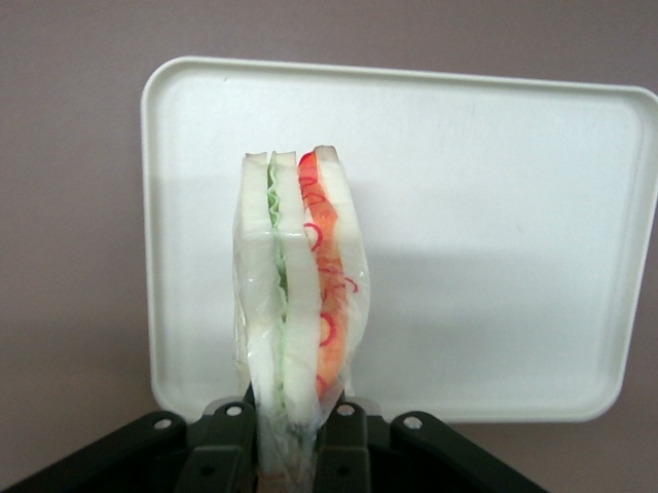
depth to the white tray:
30.8 cm
